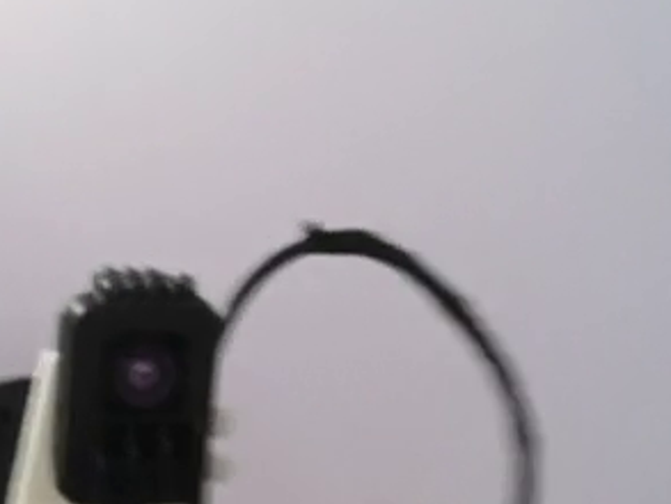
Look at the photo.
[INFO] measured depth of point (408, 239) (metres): 0.737
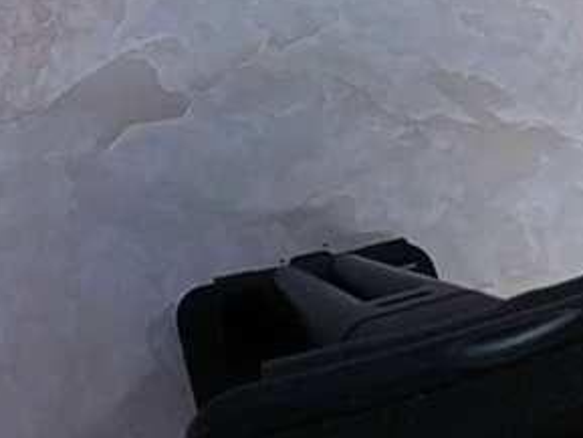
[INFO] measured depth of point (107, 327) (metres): 0.186
